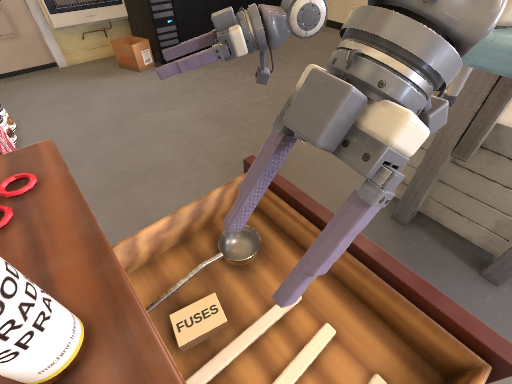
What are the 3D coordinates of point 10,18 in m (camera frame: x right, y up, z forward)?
(-2.056, 1.453, 2.254)

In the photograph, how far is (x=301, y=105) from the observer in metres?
0.153

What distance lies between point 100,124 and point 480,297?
2.197 m

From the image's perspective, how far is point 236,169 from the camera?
5.032 feet

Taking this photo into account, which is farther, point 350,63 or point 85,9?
point 85,9

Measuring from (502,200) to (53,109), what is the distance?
8.688 ft

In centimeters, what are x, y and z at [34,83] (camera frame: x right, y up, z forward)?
(-193.8, 94.9, 235.4)

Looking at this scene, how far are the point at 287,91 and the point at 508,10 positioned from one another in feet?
6.282

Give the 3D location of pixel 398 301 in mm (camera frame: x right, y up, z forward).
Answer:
(160, -123, 302)

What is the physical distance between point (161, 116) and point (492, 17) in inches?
80.65

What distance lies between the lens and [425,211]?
3.274 feet

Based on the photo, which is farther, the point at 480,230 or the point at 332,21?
the point at 332,21

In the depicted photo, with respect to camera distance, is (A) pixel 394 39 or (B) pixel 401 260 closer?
(A) pixel 394 39

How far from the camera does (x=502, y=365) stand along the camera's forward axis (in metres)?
0.246

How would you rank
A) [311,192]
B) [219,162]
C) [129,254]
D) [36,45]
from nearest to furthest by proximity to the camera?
[129,254] → [311,192] → [219,162] → [36,45]

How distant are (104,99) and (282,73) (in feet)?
5.041

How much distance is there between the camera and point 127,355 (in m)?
0.223

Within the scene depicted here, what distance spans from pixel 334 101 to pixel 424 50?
0.151ft

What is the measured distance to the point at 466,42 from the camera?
0.129 m

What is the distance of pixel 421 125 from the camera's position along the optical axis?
0.473 feet

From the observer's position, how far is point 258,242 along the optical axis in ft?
1.304

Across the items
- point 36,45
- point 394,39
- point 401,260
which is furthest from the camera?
point 36,45

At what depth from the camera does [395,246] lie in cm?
91.0
